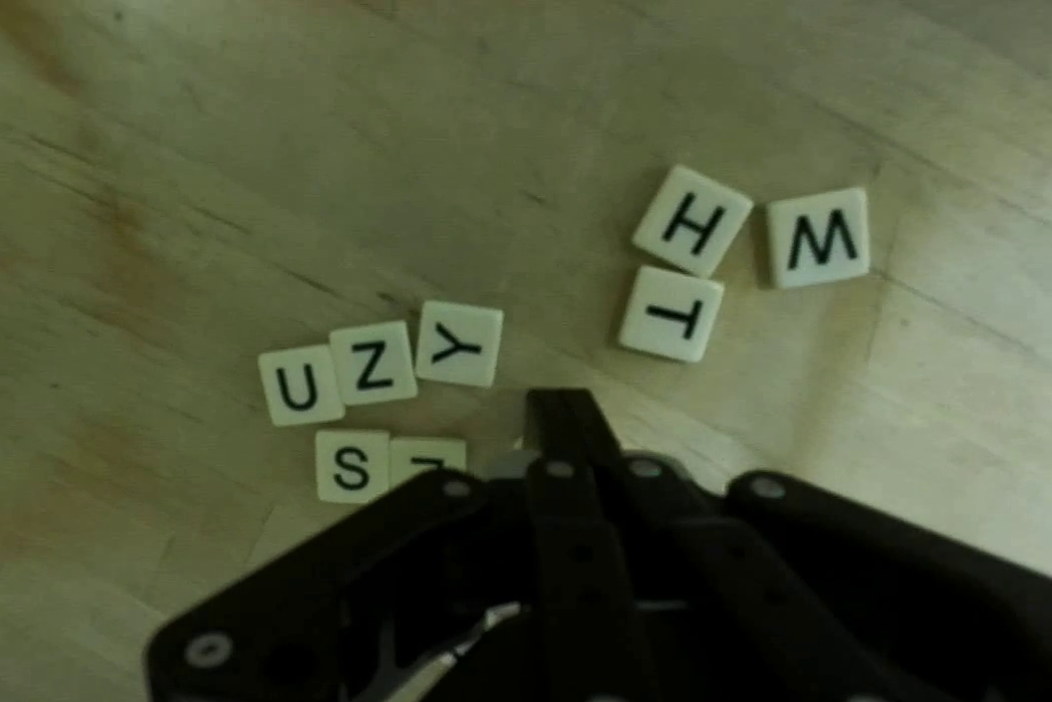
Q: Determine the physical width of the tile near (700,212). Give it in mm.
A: Something like 19 mm.
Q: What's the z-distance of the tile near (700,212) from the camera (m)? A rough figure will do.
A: Depth: 0.16 m.
